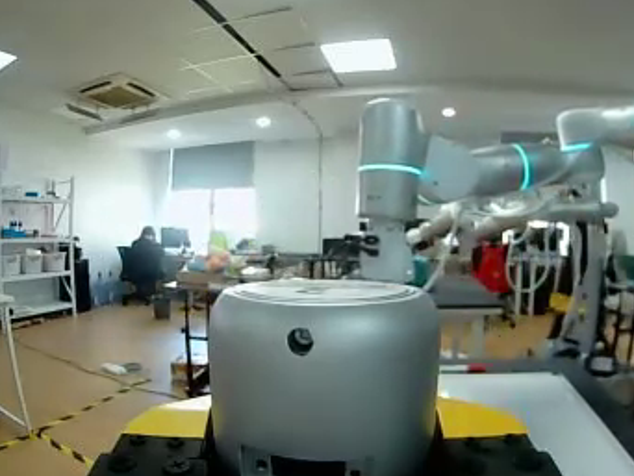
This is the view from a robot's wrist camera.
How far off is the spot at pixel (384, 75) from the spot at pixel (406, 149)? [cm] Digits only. 347.7
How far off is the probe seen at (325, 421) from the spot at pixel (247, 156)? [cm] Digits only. 551.2
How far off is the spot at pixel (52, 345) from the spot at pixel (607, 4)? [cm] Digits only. 536.7
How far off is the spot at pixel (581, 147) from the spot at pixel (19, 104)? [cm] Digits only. 523.9
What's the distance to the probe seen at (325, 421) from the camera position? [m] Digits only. 0.070
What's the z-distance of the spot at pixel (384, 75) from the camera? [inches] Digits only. 144.1
